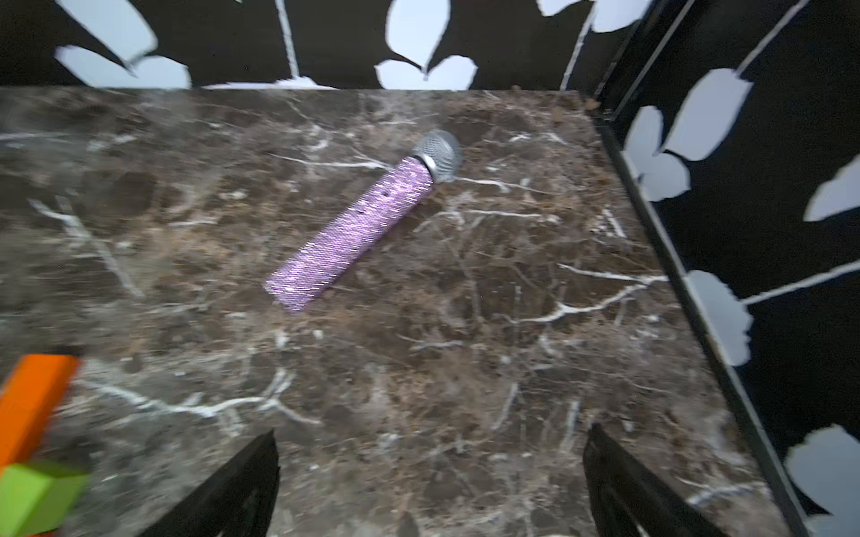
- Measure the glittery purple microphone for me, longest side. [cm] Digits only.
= 22.5
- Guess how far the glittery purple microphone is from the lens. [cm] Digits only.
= 26.7
